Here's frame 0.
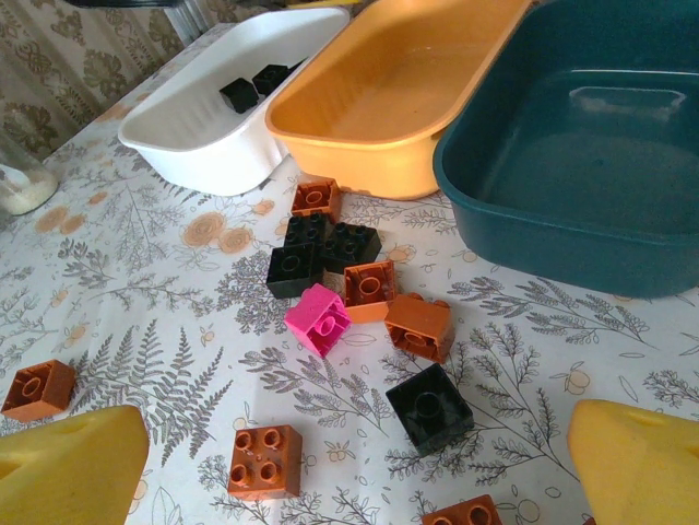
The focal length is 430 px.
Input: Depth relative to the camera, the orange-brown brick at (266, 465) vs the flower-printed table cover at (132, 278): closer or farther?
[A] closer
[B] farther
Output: A
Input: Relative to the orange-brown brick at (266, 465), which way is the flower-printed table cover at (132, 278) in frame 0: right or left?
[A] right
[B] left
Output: B
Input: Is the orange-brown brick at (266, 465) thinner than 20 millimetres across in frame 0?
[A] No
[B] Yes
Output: A
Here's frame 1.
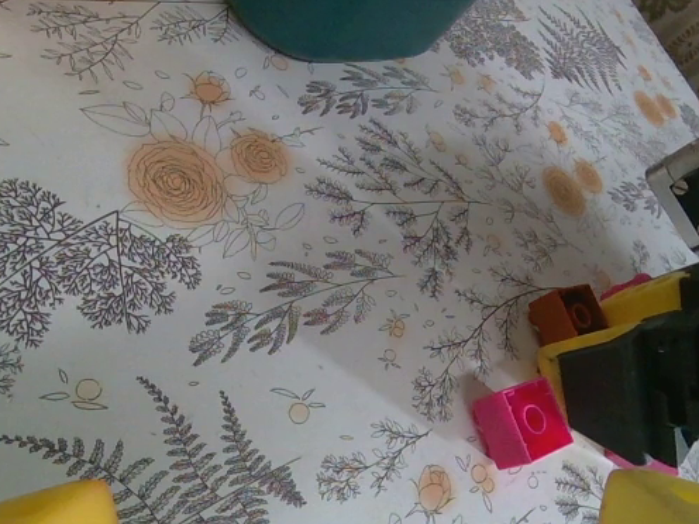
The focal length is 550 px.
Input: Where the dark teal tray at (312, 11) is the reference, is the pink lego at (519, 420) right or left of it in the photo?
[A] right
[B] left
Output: A
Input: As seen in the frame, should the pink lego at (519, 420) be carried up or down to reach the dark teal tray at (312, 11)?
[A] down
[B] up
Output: B
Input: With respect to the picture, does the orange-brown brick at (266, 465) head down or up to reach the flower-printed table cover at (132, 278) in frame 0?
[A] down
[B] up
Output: B
